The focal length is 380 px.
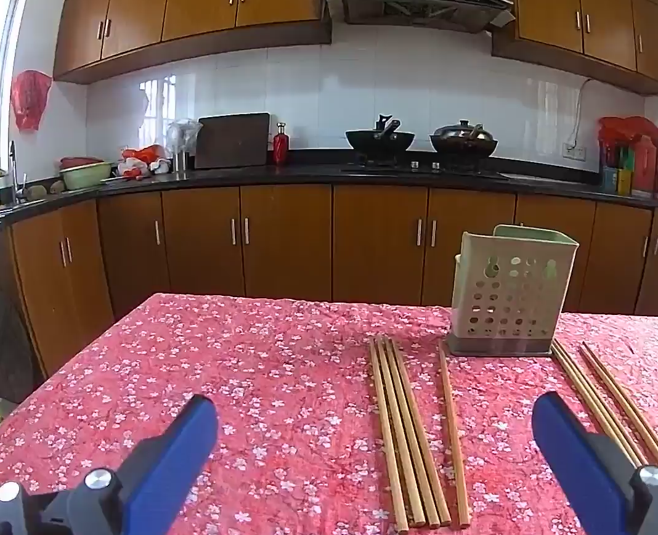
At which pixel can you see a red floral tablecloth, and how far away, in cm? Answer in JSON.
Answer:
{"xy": [255, 384], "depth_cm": 36.2}

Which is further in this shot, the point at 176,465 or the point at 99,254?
the point at 99,254

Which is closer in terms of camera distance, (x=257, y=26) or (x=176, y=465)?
(x=176, y=465)

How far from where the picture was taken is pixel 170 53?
1745mm

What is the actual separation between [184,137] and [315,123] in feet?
2.400

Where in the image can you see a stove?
[426, 166]

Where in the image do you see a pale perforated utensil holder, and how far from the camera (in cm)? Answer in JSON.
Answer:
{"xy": [511, 292], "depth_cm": 37.7}

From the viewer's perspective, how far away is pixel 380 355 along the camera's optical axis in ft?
1.341

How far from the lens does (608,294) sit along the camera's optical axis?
4.879 feet

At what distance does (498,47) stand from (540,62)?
282 mm

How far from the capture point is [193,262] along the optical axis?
5.298 feet

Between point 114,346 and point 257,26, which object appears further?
point 257,26

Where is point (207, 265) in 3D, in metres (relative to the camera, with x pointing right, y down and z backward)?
(-0.535, -0.012, -1.615)

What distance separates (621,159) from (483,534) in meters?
2.325

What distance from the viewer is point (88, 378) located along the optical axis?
1.149ft

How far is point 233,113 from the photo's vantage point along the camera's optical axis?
1972 millimetres

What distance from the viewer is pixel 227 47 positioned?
1784mm

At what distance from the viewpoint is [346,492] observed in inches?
9.10

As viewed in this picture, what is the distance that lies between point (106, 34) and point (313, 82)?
124.8 centimetres

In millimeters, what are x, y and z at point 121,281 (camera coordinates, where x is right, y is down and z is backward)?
(-1036, 51, -1683)
